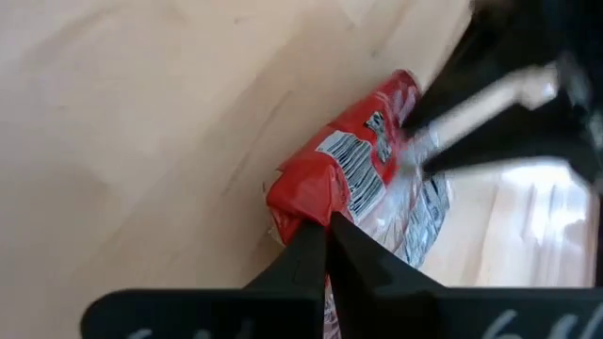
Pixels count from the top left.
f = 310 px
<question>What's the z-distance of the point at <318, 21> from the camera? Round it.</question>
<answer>Around 0.16 meters</answer>
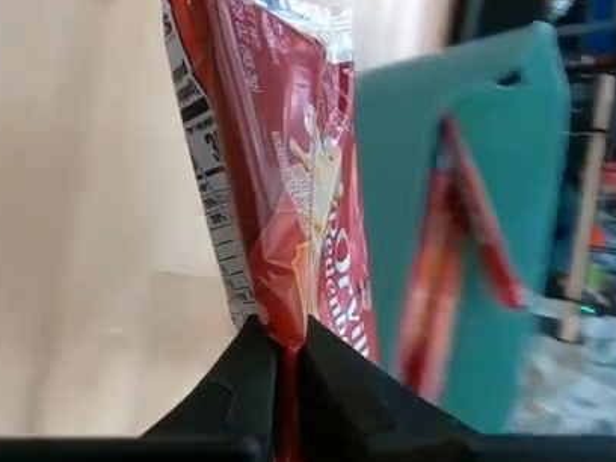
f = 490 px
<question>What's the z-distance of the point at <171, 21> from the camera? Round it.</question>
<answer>Around 0.09 meters</answer>
